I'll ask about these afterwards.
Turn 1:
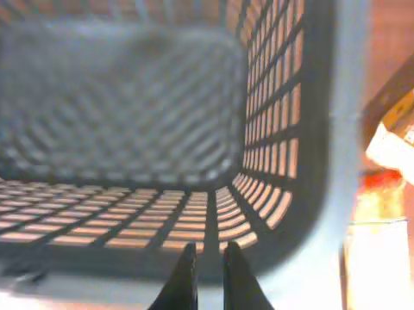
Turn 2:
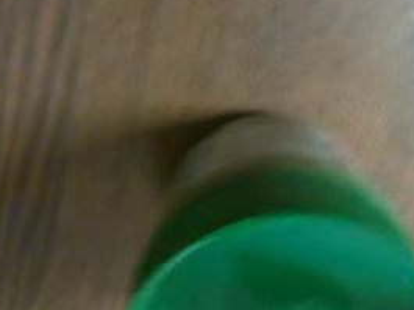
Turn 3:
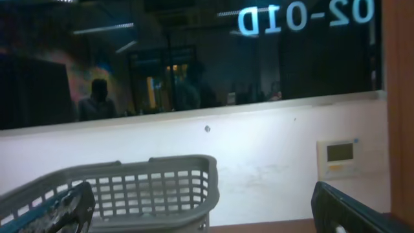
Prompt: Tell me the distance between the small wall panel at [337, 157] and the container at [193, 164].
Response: 450 mm

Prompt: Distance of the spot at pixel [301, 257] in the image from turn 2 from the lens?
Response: 91 mm

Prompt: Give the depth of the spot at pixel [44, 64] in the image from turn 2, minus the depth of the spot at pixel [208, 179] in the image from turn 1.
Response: -228 mm

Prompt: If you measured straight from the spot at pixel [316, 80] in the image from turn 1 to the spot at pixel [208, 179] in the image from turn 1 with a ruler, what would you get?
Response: 258 mm

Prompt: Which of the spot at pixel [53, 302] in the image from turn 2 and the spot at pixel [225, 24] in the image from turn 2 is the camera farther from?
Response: the spot at pixel [53, 302] in the image from turn 2

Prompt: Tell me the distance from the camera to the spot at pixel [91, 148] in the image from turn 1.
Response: 403 mm

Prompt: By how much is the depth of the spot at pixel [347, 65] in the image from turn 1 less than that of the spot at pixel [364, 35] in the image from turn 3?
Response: 522 mm

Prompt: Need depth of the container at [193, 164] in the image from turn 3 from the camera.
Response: 559 mm

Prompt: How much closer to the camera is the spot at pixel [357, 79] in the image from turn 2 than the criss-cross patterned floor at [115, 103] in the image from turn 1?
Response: 243 mm

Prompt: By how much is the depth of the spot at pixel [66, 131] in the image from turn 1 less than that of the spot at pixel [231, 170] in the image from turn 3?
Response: 262 mm

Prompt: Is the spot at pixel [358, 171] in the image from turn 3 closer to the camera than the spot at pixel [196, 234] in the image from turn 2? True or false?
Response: false

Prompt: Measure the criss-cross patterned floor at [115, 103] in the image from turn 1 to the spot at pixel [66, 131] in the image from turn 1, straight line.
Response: 82 mm

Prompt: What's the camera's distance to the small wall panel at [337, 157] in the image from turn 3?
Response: 647 mm

